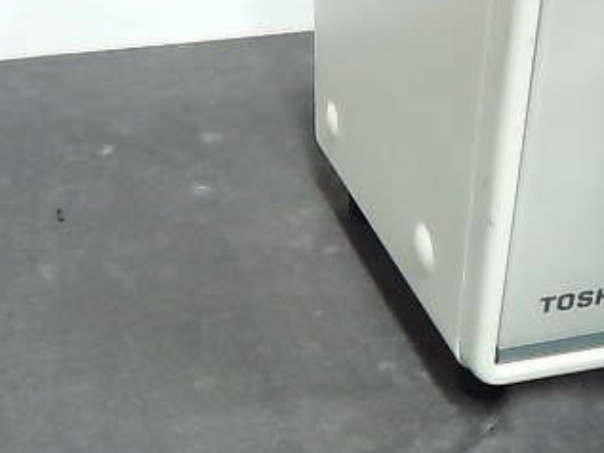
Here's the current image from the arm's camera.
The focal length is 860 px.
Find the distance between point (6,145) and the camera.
53.8 centimeters.
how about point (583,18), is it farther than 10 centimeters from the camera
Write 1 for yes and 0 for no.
1
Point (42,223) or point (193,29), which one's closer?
Should be point (42,223).
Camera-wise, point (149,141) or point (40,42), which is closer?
The closer one is point (149,141).
